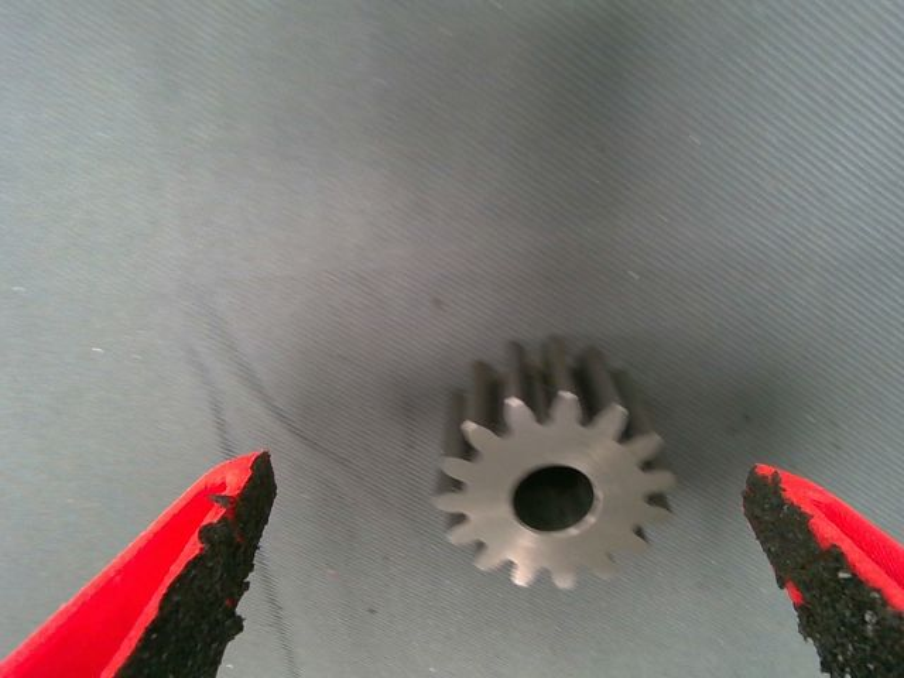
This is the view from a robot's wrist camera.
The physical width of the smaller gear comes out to 1.6 inches.
